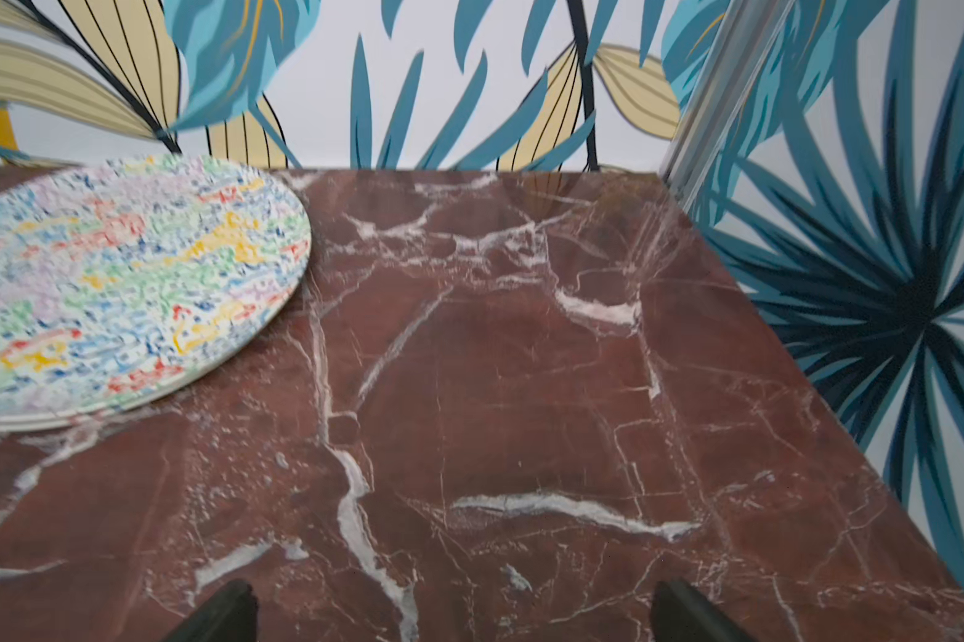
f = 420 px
the plate at 83,294 lateral position vs fingertips (inches; count right as positive) = -10.0
forward distance from the fingertips along the approach axis to the plate at 83,294 (inches) = 8.2
